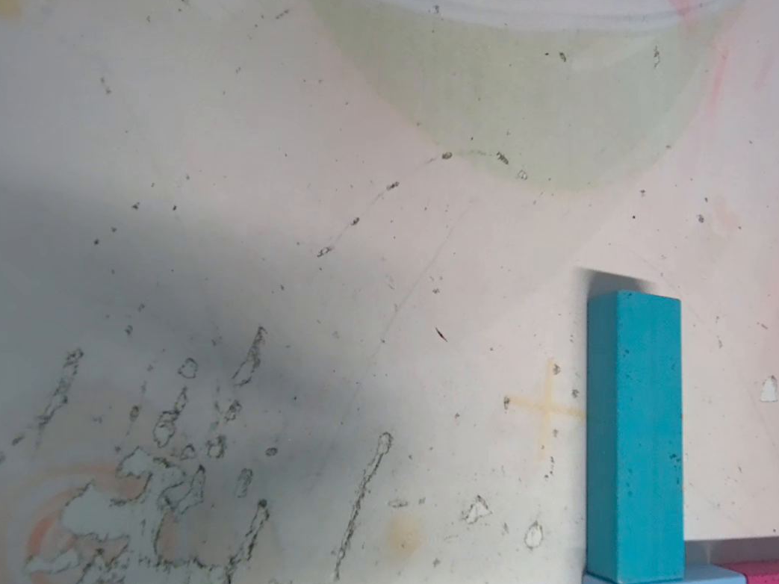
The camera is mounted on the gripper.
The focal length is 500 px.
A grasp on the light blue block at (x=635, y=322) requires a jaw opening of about 3.1 cm.
